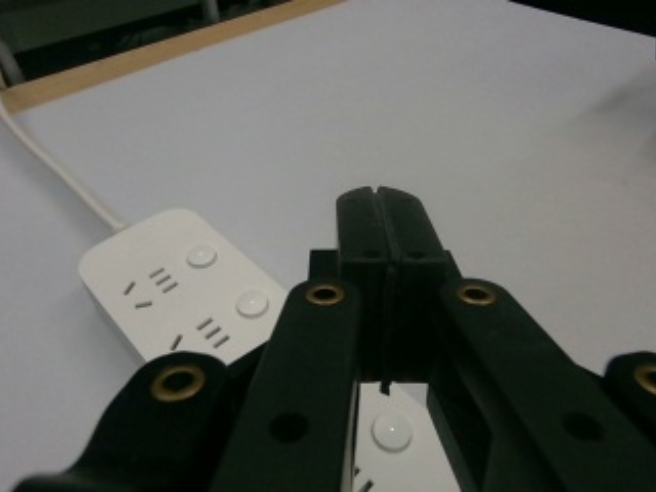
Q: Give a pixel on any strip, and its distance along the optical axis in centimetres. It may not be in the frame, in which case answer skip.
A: (171,281), 22 centimetres
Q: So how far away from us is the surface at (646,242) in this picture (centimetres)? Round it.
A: 28 centimetres
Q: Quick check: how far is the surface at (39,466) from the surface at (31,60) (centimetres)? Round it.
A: 219 centimetres
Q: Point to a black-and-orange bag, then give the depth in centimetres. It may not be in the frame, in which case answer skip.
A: skip
